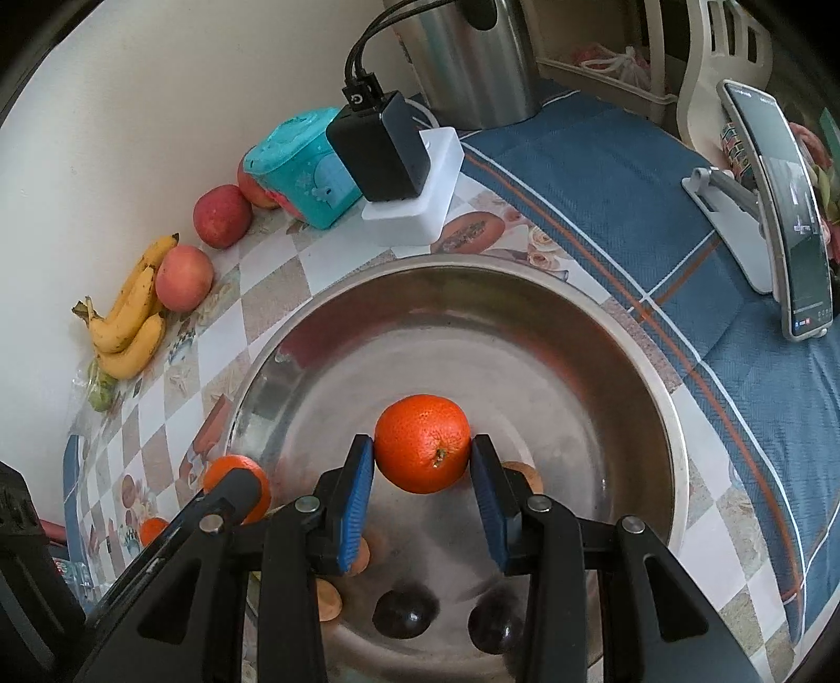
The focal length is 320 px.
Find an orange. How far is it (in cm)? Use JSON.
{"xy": [421, 435], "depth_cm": 11.2}
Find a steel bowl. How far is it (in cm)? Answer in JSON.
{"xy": [541, 371], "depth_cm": 14.8}
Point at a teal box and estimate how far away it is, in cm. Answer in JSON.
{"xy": [295, 162], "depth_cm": 18.9}
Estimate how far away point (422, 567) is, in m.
0.134
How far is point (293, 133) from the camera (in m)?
0.183
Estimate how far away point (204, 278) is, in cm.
27.2
